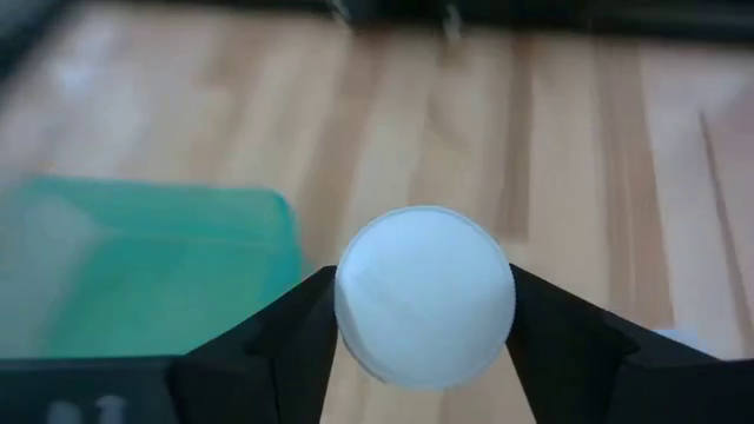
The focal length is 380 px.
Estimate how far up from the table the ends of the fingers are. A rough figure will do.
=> The drop is 14 centimeters.
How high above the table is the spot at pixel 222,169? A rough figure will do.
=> Its height is 0 centimeters.
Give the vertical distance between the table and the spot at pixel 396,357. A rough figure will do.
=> Its height is 15 centimeters.
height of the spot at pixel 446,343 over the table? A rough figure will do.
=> It's 15 centimeters up.
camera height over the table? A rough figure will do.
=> It's 25 centimeters up.
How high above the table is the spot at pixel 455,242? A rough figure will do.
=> It's 16 centimeters up.
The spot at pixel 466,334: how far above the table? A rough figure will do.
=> Its height is 15 centimeters.
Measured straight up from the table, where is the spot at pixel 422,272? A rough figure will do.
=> It's 15 centimeters up.
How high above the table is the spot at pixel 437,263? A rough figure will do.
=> Its height is 15 centimeters.
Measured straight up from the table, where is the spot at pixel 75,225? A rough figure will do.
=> Its height is 2 centimeters.
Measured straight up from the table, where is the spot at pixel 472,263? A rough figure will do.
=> It's 15 centimeters up.
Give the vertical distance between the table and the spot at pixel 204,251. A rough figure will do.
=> Its height is 0 centimeters.
